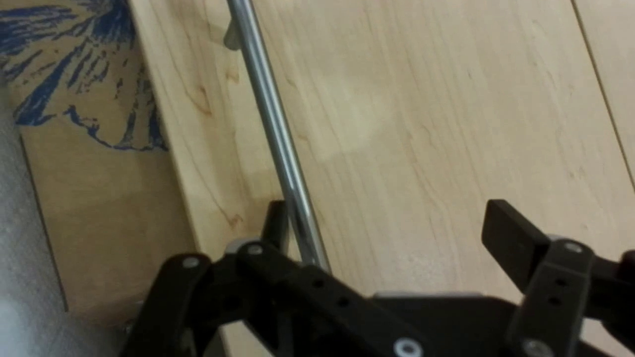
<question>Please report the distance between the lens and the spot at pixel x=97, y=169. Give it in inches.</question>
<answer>about 7.0 inches</answer>
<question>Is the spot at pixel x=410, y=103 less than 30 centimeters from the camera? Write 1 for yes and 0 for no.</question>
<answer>1</answer>
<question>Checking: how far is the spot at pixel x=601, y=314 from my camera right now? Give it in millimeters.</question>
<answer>about 115 millimeters</answer>
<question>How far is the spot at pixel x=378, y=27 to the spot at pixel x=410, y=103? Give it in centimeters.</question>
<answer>about 5.4 centimeters</answer>
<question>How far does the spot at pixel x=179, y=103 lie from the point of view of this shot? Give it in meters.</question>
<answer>about 0.175 meters</answer>
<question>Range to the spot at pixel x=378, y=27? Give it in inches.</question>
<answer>about 9.2 inches</answer>
